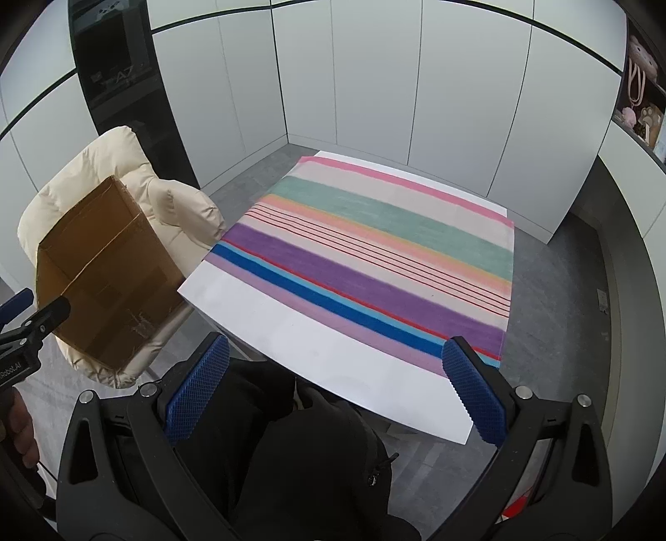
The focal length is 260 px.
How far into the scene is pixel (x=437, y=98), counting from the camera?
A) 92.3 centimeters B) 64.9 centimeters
A)
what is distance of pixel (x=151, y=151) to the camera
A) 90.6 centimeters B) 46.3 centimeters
A)
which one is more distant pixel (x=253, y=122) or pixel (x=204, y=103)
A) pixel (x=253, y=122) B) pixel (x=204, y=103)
A)
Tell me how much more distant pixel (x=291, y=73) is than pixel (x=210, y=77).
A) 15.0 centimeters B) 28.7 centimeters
B)
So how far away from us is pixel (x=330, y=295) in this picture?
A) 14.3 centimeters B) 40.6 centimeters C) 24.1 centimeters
B)
